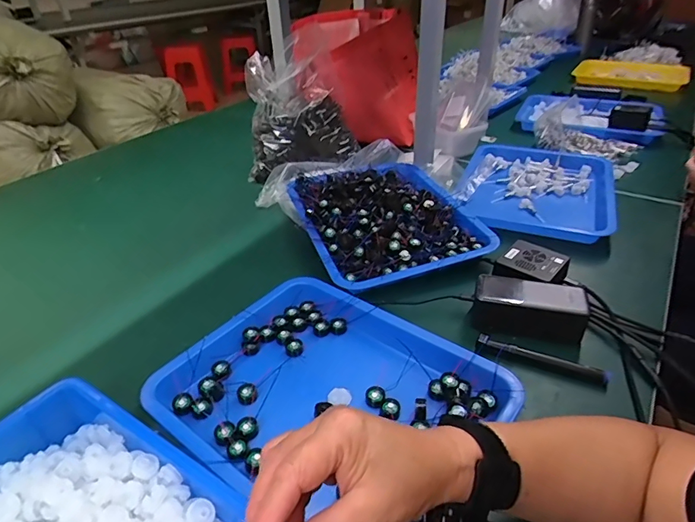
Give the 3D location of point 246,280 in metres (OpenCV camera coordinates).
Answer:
(-0.149, 0.028, 0.672)

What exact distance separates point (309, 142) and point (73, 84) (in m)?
1.55

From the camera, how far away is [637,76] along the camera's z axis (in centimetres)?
165.7

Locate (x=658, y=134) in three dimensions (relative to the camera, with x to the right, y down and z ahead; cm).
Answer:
(76.0, -30.9, 111.4)

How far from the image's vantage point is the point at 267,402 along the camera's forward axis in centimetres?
49.3

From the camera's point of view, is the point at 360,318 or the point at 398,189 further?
the point at 398,189

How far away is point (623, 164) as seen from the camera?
1035mm

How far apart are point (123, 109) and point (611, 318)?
2.12 m

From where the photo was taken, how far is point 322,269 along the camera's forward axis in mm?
643

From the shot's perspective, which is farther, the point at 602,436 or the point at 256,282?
the point at 256,282

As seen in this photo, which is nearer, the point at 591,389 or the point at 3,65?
the point at 591,389

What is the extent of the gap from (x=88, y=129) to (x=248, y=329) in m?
1.96

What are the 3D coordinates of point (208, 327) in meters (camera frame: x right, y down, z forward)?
(-0.203, 0.096, 0.663)

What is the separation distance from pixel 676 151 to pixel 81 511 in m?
1.28

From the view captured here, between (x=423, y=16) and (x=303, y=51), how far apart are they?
0.30 metres

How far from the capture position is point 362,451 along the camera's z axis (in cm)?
25.2

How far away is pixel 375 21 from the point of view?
113.1cm

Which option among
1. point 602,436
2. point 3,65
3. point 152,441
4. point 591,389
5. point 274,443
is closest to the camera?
point 274,443

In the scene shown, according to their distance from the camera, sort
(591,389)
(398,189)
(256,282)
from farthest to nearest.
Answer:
(398,189) > (256,282) > (591,389)

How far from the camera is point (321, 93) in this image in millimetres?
977

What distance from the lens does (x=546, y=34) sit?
2.45m

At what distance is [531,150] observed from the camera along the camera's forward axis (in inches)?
40.69

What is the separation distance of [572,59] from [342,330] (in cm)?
216.3
